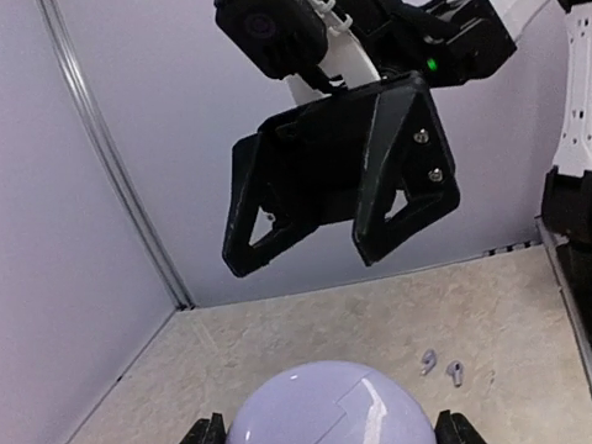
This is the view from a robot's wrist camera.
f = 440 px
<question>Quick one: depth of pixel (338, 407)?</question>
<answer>Maybe 0.088 m.</answer>
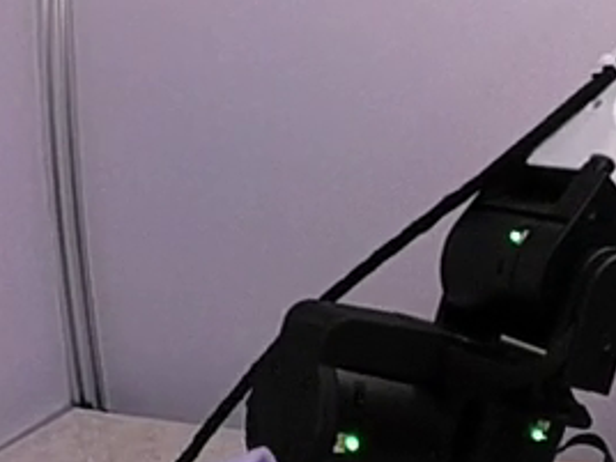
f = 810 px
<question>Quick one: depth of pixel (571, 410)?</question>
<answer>Maybe 0.305 m.</answer>
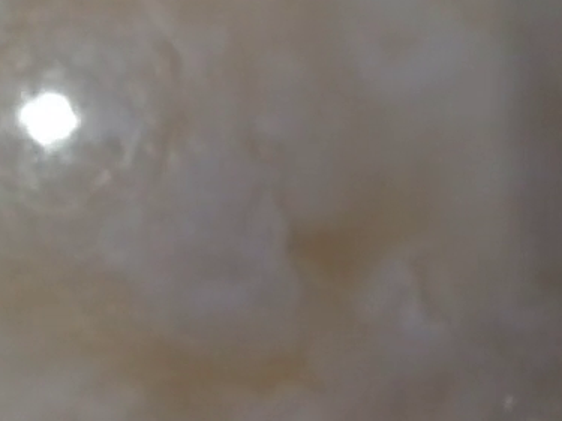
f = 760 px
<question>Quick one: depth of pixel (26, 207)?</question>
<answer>Maybe 0.106 m.</answer>
